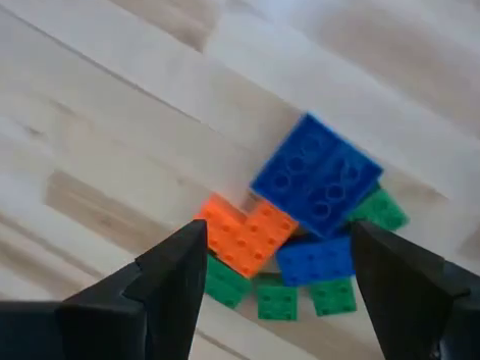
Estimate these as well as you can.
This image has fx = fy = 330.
Query: Panning a tight window horizontally from the blue brick at [315, 261] toward the orange block at [224, 217]: is that a pan to the left or right?
1: left
2: right
Result: 1
Query: Should the gripper head left in the camera's view if it wants to get sideways closer to the blue brick at [315, 261]?
1: no
2: yes
Result: 1
Query: If the orange block at [224, 217] were exchanged with the green block at [333, 295], would the orange block at [224, 217] have to travel rightward in the camera's view?
1: no
2: yes
Result: 2
